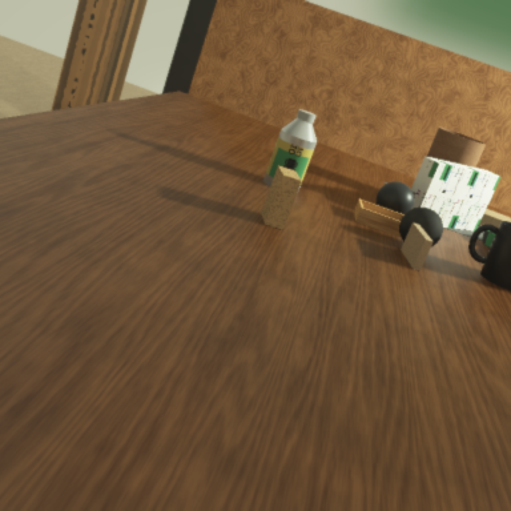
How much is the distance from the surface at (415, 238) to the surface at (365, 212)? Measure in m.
0.145

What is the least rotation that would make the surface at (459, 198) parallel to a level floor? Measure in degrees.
90

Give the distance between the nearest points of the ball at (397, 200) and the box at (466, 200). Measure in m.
0.017

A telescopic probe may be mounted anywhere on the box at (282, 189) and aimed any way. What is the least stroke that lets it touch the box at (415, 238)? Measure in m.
0.196

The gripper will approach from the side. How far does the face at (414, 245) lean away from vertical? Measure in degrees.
1

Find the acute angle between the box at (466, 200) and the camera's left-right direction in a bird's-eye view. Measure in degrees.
39

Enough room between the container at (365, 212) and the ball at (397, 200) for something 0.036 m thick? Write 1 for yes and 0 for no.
0

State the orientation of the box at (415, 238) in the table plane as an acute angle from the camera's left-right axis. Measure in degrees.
89

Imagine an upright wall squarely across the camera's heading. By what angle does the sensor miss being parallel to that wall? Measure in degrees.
17

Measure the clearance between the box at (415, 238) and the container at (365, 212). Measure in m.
0.086

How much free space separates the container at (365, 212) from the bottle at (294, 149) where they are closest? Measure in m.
0.102

